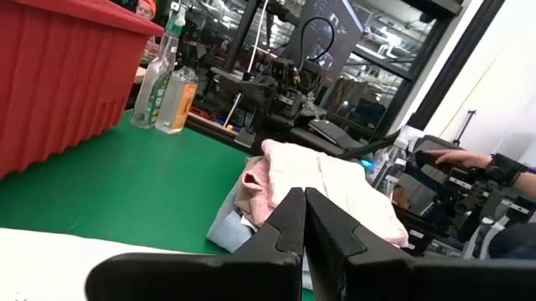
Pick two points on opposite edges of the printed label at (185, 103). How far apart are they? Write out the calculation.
Actual size ≈ 11.4 cm
Edge pixels: (177, 128), (192, 85)
Size in pixels = sqrt((192 - 177)^2 + (128 - 85)^2) = 46 px
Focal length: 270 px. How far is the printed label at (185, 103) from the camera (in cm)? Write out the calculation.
Distance from the camera = focal length * actual size / size in pixels = 270 * 11.4 / 46 = 66.9 cm
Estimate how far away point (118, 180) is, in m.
0.402
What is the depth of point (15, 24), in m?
0.214
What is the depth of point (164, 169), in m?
0.494
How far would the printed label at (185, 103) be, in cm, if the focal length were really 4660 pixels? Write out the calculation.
Distance from the camera = focal length * actual size / size in pixels = 4660 * 11.4 / 46 = 1154.9 cm
